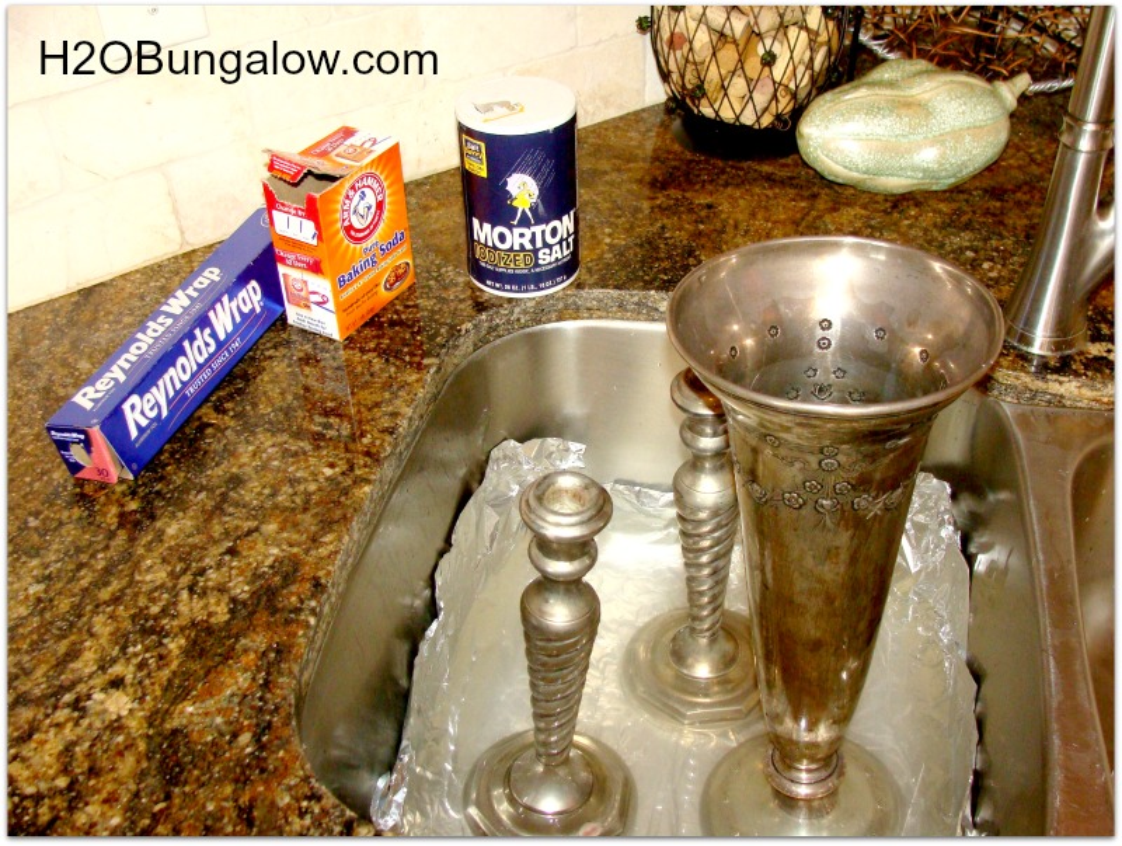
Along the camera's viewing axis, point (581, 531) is 0.767 metres out.
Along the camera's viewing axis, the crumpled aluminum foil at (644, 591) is 1.087 metres out.
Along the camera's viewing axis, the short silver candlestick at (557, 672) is 0.823 metres out.
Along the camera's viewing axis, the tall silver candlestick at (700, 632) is 1.004 metres out.
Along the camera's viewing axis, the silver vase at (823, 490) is 0.767 metres out.
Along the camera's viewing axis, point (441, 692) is 0.988 metres out.
